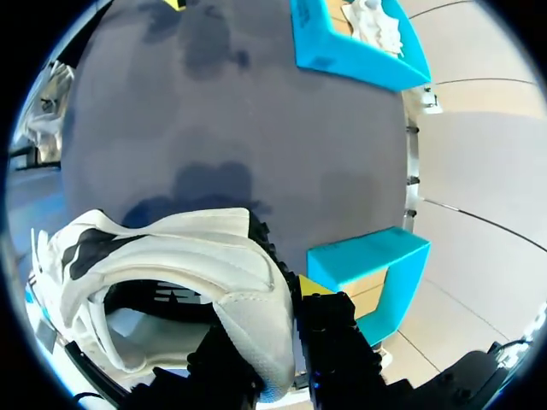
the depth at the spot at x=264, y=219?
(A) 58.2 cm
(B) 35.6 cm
B
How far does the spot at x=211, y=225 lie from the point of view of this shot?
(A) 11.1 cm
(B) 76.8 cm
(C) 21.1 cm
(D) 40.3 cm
A
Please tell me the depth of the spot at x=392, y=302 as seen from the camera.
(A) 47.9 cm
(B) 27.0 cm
A
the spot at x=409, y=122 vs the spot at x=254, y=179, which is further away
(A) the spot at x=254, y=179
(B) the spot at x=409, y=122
B
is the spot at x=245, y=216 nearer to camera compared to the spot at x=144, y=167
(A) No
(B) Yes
B
